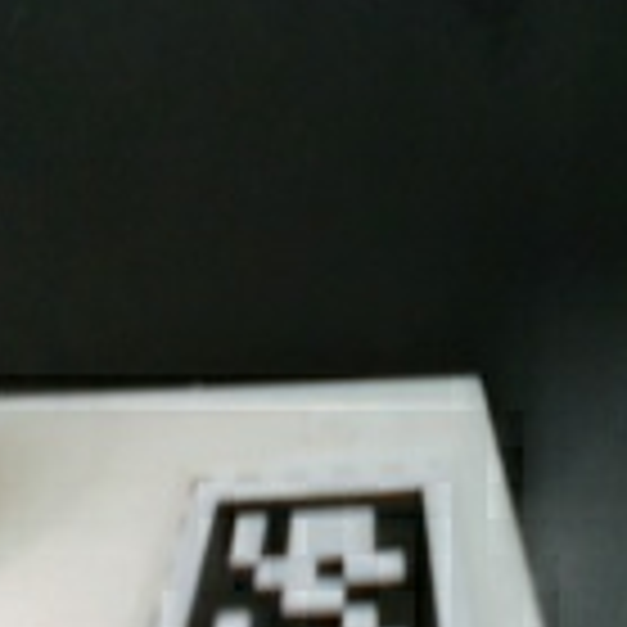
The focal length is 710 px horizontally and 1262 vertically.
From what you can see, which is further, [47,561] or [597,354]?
[597,354]

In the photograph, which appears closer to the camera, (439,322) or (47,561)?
(47,561)

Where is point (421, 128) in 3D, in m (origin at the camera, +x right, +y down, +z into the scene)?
(0.013, -0.012, 0.083)

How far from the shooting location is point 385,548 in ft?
0.203

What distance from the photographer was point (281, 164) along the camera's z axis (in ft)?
0.279

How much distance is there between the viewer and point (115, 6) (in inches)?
3.28

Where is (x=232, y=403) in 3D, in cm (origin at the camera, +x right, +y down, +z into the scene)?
(-0.9, 0.6, 8.3)

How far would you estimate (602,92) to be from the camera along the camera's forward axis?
8.2cm

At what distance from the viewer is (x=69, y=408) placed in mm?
86

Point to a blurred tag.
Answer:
(313, 606)

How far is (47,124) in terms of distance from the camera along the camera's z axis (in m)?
0.086

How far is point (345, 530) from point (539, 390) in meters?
0.035

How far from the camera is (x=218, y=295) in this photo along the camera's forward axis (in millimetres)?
88

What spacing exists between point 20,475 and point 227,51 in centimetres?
3.4

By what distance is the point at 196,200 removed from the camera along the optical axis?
86 millimetres

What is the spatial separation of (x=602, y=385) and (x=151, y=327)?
0.184 feet

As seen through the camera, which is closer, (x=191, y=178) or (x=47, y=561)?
(x=47, y=561)
